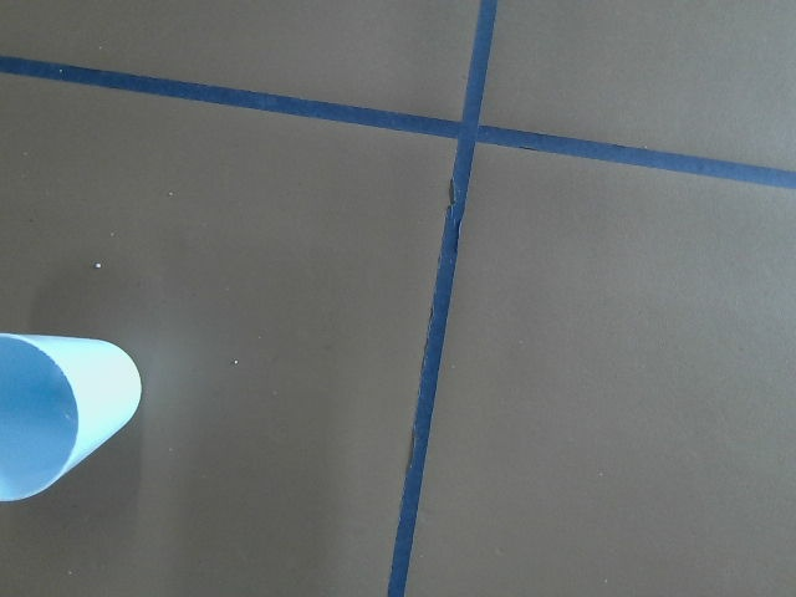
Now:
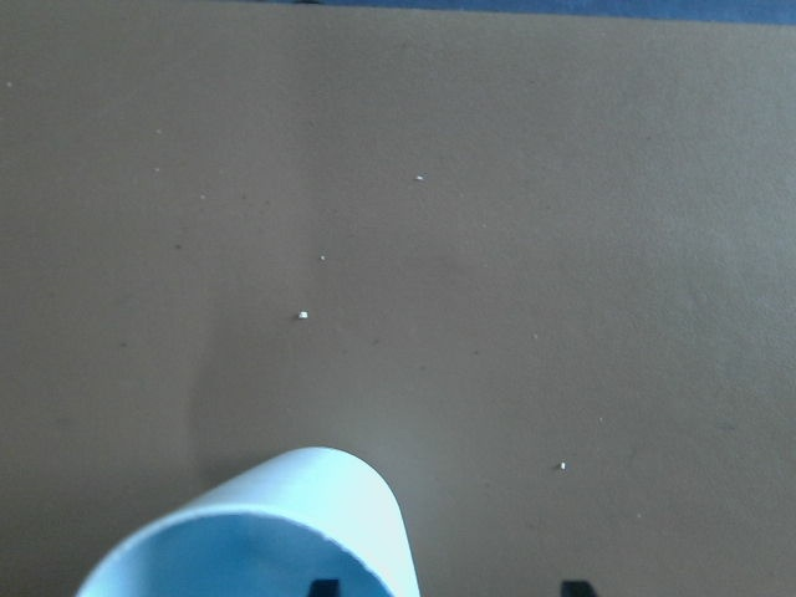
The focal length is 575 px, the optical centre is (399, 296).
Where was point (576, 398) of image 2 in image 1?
[248, 325]
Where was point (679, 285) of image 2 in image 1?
[309, 267]
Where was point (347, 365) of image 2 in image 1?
[121, 296]
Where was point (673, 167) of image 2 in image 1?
[311, 201]
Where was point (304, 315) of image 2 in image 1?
[98, 265]
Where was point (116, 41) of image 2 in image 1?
[4, 99]
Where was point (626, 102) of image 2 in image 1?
[288, 162]
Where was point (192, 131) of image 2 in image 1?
[44, 155]
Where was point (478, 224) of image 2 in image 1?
[201, 223]
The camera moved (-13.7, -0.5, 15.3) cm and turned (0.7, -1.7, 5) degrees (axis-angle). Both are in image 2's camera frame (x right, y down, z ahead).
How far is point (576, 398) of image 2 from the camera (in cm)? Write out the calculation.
Same point in image 1: (248, 325)
Lens distortion: small
With the camera's turn undone = (248, 325) rotated by (-0.7, 1.7, -5) degrees = (269, 344)
Disparity in x = 269 - 576 = -307 px
Pixels from centre = 269 - 399 = -130 px
Depth = (focal length * move right - pixels from centre * move ahead) / disparity = (575 * (-13.7) - (-130) * 15.3) / (-307) = (-7877.5 - (-1989)) / (-307) = -5888.5 / (-307) = 19.2 cm
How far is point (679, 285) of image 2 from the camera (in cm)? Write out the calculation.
Same point in image 1: (309, 267)
Lens distortion: small
With the camera's turn undone = (309, 267) rotated by (-0.7, 1.7, -5) degrees = (325, 281)
Disparity in x = 325 - 679 = -354 px
Pixels from centre = 325 - 399 = -74 px
Depth = (focal length * move right - pixels from centre * move ahead) / disparity = (575 * (-13.7) - (-74) * 15.3) / (-354) = (-7877.5 - (-1132.2)) / (-354) = -6745.3 / (-354) = 19.1 cm
